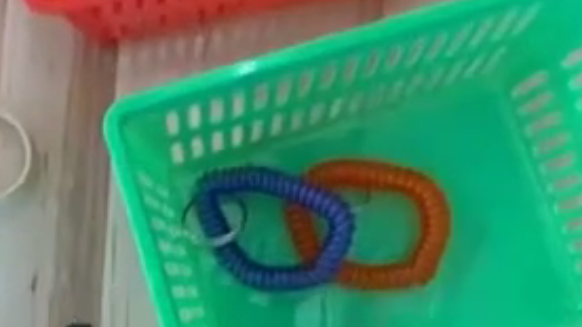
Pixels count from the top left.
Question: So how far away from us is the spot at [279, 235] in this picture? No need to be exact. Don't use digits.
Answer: twenty-four centimetres

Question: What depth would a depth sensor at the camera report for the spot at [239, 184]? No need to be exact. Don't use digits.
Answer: twenty-three centimetres

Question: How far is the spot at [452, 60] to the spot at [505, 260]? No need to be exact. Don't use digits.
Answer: seven centimetres

